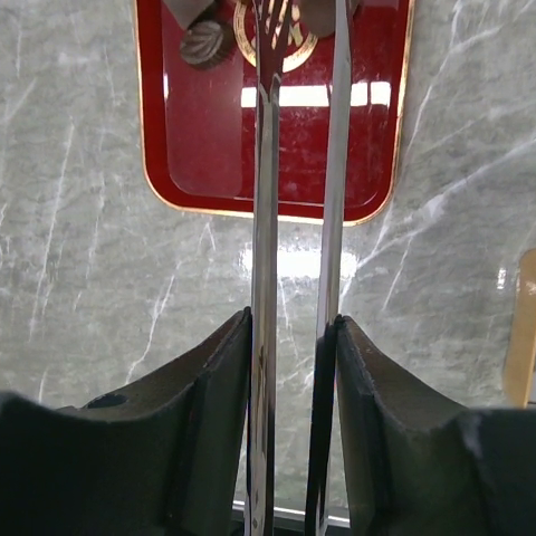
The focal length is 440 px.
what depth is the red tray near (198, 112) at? about 0.294 m
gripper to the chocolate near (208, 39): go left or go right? left
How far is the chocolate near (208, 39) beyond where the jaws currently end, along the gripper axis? about 0.197 m
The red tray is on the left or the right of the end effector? left
